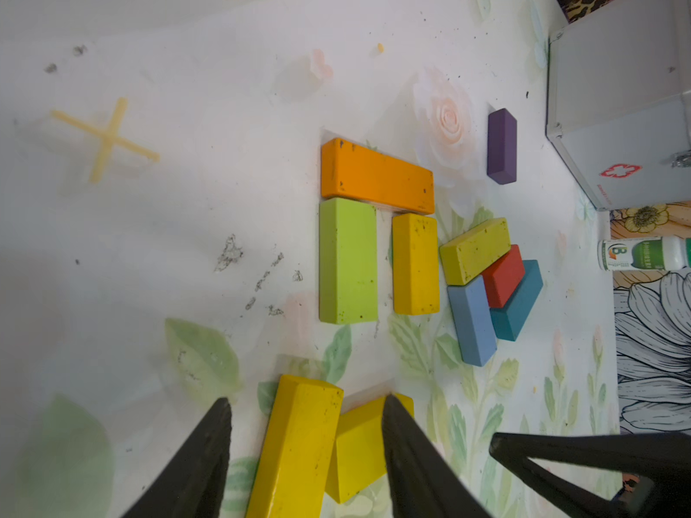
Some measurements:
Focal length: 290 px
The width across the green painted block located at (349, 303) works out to 3.2 cm.
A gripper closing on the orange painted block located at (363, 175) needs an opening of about 2.9 cm.
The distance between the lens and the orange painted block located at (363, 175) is 16.0 cm.
